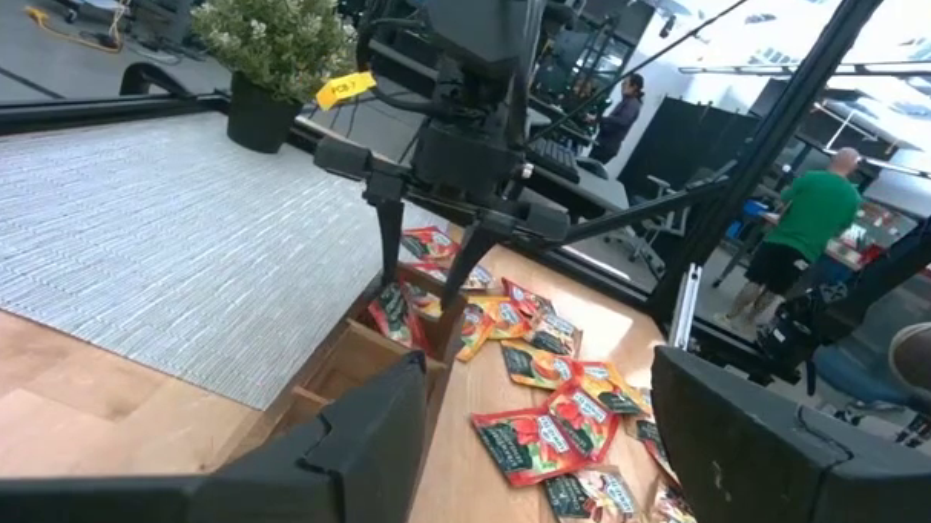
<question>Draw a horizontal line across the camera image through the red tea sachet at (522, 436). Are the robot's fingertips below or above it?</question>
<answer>above</answer>
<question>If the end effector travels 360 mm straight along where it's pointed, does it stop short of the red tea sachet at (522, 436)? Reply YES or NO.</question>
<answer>NO</answer>
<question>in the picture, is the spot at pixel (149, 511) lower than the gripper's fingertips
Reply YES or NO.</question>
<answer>YES</answer>
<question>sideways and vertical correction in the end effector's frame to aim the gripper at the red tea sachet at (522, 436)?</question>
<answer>13 mm right and 183 mm down</answer>
